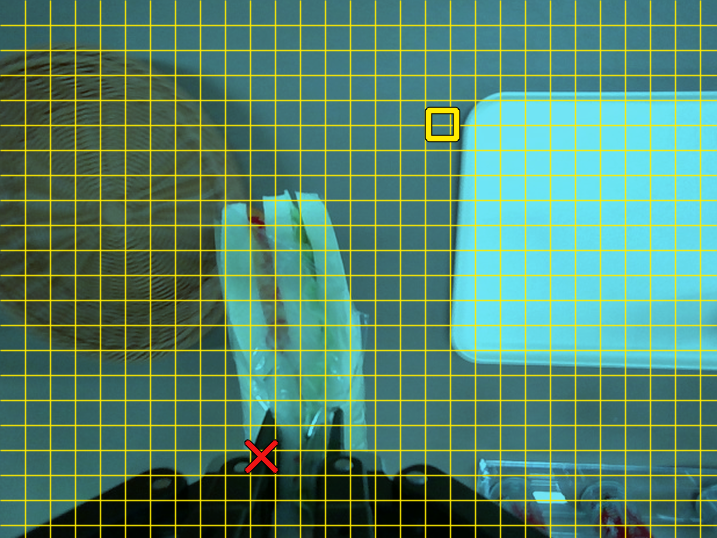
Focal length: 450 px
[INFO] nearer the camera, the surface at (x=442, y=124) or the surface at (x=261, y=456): the surface at (x=261, y=456)
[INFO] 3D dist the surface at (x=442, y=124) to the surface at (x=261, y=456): 36.2 centimetres
